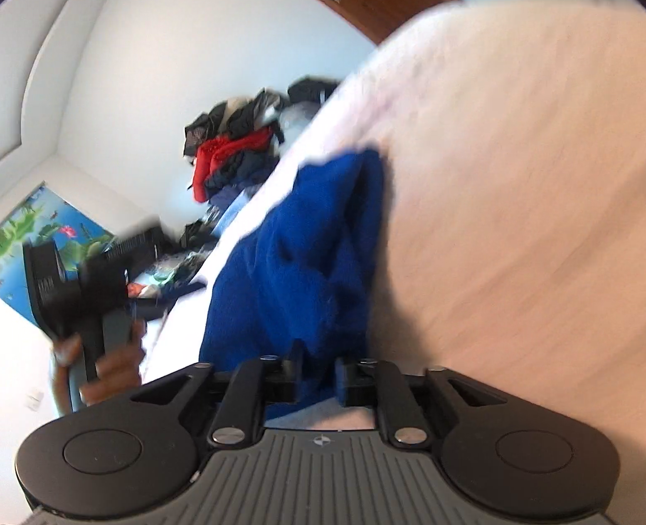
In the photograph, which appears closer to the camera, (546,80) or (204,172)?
(546,80)

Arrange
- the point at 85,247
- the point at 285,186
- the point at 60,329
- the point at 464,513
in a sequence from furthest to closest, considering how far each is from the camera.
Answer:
the point at 85,247, the point at 285,186, the point at 60,329, the point at 464,513

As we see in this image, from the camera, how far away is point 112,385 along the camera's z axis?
0.198 metres

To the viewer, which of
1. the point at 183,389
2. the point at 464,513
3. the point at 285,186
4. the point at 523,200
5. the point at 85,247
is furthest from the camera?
the point at 85,247

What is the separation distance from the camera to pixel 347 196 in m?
0.221

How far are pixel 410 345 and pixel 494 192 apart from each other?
0.295 ft

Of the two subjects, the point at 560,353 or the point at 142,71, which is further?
the point at 142,71

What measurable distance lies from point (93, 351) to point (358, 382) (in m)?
0.237

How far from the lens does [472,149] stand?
0.172 meters

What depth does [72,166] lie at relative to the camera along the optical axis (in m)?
2.525

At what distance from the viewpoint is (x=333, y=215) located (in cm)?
20.6

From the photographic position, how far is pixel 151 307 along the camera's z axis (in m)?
0.289

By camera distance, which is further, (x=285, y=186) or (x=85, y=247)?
(x=85, y=247)

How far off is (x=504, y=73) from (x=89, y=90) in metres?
3.460

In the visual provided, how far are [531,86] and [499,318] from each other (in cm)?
16.0

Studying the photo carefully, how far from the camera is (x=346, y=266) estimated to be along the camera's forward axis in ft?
0.565

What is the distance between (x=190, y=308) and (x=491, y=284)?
741 millimetres

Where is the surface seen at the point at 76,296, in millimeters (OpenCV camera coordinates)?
(-198, 25, 190)

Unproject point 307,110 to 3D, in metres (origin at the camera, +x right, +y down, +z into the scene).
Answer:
(-0.101, -0.993, 1.865)

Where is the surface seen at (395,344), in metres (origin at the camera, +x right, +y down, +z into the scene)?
(0.036, 0.040, 0.147)

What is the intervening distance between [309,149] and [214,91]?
2.160 metres

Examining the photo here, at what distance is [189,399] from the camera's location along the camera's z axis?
0.066 metres

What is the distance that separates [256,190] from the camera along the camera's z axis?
1140 mm
